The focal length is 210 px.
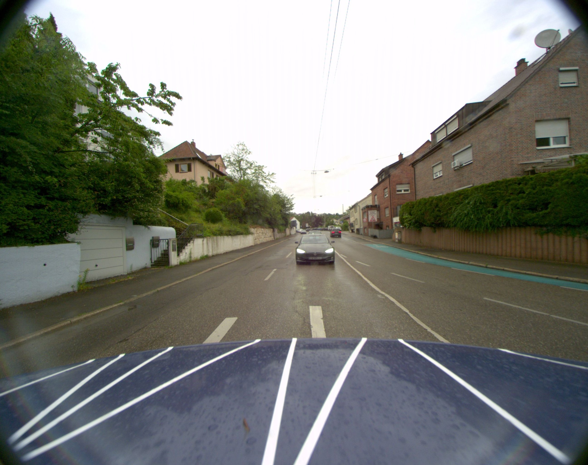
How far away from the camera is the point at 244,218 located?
81.2ft

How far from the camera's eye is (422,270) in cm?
872

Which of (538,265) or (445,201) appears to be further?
(445,201)

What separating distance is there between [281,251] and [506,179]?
15555 mm

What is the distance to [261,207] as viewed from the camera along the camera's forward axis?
108 ft

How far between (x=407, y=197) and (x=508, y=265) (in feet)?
66.7

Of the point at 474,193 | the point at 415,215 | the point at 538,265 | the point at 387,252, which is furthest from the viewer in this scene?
the point at 415,215

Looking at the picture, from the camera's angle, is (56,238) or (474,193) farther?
(474,193)

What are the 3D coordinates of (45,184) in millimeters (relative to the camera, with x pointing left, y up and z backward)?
(6315, 1263, -5215)

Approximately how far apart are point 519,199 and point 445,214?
12.0 ft

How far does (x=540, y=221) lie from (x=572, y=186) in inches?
67.5

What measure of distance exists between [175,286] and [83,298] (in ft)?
7.73

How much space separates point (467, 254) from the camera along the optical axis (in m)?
12.6

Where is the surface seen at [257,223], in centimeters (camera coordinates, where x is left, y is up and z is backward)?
(549, 161, -3018)

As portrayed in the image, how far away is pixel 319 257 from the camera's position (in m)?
9.90

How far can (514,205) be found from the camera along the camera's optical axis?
9.91 meters

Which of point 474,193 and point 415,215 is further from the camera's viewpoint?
point 415,215

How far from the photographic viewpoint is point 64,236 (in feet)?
19.9

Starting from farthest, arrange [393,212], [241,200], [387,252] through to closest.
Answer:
[393,212], [241,200], [387,252]

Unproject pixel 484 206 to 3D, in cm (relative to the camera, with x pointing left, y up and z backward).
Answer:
(-1013, 150, -1103)

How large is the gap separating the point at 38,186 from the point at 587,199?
18.2 m

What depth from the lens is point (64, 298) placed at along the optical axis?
600cm

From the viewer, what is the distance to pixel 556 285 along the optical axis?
6.58 metres
